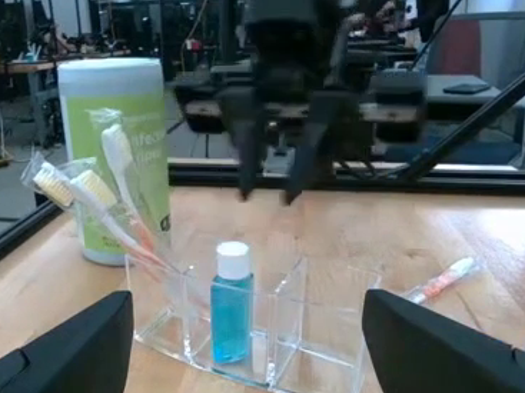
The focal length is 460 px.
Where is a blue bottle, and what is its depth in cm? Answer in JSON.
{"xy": [232, 283], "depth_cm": 34.4}
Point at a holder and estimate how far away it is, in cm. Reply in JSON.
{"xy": [308, 353], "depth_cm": 37.5}
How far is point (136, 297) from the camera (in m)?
0.460
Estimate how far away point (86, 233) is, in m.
0.518
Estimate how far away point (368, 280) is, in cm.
47.5
